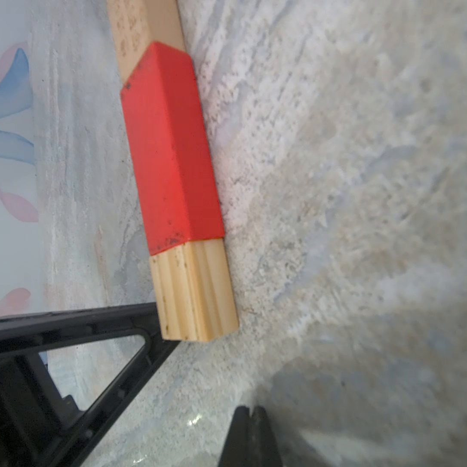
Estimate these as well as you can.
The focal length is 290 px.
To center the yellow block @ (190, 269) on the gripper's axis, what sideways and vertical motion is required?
left 2.1 cm, up 4.3 cm
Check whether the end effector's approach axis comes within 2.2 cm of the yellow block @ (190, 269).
no
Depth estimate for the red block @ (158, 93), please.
9.2 cm
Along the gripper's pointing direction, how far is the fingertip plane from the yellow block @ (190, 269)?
1.8 cm
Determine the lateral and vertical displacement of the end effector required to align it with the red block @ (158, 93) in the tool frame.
left 3.1 cm, up 9.0 cm
